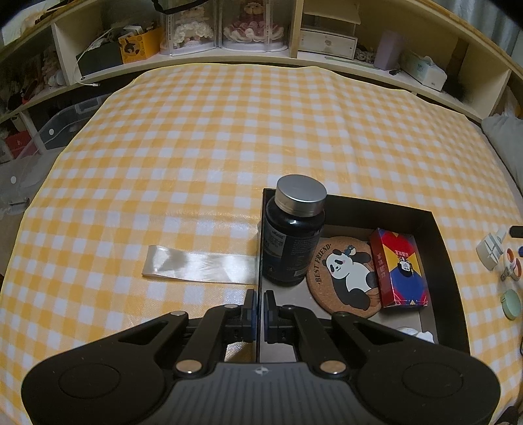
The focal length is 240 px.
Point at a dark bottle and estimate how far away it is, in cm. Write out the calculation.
Pixel: (295, 216)
Edges: (263, 224), (319, 235)
Apparent size = √((319 - 263)² + (235 - 224)²) = 57 px
Physical size ≈ 4.8 cm
Depth = focal length × physical size / apparent size = 240 × 4.8 / 57 = 20.2 cm
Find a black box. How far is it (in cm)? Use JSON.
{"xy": [355, 217], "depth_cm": 25.1}
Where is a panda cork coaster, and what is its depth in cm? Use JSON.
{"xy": [342, 279], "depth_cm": 24.3}
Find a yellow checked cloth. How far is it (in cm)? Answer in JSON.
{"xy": [173, 164], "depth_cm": 31.2}
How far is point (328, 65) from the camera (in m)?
0.492
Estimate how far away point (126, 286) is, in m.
0.224
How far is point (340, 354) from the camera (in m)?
0.063
